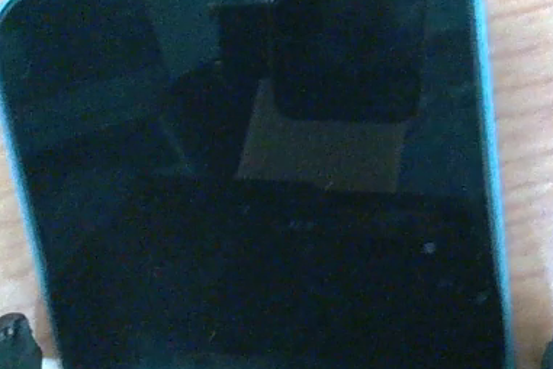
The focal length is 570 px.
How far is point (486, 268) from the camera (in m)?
0.092
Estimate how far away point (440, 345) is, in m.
0.094
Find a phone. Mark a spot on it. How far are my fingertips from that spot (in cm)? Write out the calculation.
Where the fingertips would meet: pixel (292, 346), depth ≈ 9.6 cm
Phone: pixel (250, 122), depth ≈ 8.7 cm
Forward = object depth - fingertip depth = 8.7 - 9.6 = -0.9 cm
Right of the fingertips ≈ -0.7 cm
Down from the fingertips ≈ -3.7 cm
Distance = √(forward² + right² + down²) = √((-0.9)² + (-0.7)² + (-3.7)²) = 3.9 cm
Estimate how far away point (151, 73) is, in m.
0.086
